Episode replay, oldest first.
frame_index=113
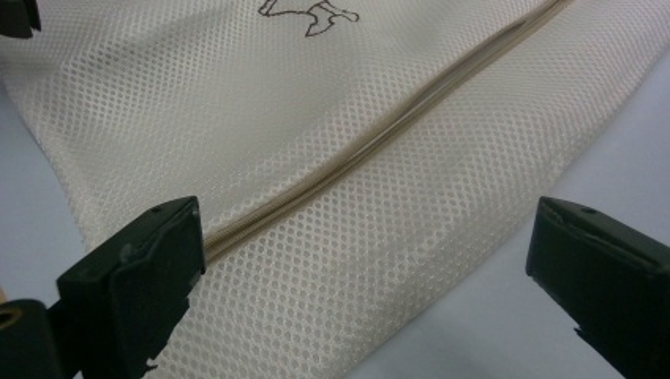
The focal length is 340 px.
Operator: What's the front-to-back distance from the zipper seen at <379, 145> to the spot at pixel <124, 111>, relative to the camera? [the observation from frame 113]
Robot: approx. 28 mm
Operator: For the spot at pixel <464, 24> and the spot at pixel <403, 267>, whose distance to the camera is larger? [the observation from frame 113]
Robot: the spot at pixel <464, 24>
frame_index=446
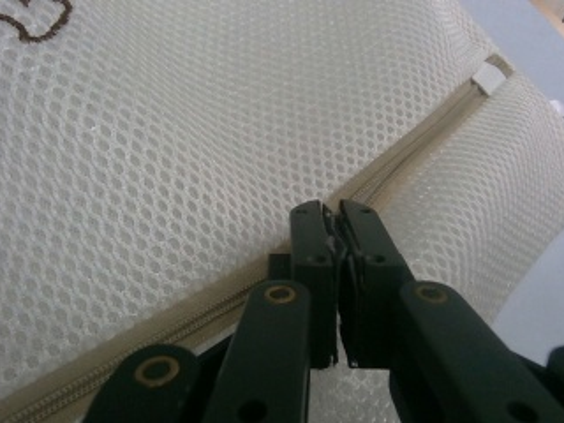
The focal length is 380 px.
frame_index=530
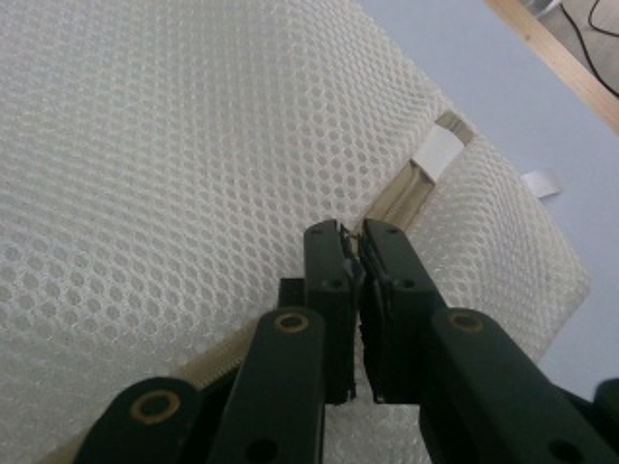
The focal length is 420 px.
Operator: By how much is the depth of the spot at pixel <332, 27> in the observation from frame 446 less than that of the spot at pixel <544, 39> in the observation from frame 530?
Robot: 77 mm
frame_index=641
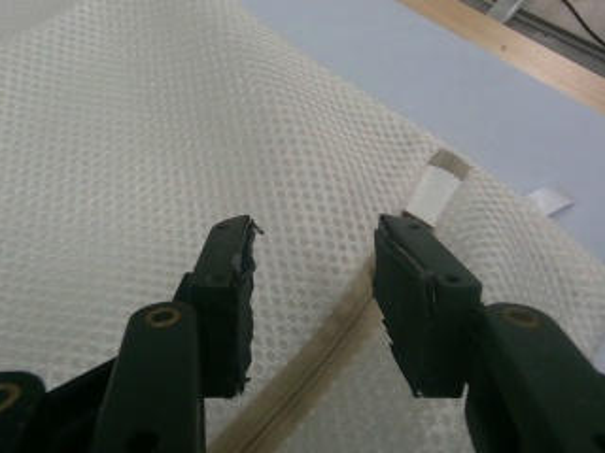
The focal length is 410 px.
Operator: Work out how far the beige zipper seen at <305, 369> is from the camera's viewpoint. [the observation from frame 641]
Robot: approx. 118 mm
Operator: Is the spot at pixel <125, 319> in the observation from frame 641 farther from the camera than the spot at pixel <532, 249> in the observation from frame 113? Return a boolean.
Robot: true
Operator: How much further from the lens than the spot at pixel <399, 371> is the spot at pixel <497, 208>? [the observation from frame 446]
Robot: approx. 74 mm
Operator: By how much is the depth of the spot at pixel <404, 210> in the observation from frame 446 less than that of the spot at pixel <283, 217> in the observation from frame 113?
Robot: 39 mm
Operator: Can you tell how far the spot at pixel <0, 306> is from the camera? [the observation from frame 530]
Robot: approx. 93 mm
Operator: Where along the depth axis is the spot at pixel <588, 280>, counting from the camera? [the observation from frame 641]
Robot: approx. 146 mm
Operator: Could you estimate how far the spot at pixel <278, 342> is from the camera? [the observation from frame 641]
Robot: approx. 121 mm
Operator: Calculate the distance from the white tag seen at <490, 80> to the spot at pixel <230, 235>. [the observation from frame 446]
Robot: approx. 159 mm
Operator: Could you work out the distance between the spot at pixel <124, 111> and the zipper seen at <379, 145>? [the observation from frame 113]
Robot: approx. 147 mm
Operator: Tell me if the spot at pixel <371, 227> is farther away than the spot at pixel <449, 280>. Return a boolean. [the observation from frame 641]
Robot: true
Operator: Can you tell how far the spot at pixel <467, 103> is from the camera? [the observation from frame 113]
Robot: approx. 175 mm
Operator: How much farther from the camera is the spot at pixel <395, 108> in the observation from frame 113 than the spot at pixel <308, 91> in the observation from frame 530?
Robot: 41 mm
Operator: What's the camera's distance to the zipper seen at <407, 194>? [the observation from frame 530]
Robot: approx. 133 mm
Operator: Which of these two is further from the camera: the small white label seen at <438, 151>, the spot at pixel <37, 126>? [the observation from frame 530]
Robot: the small white label seen at <438, 151>
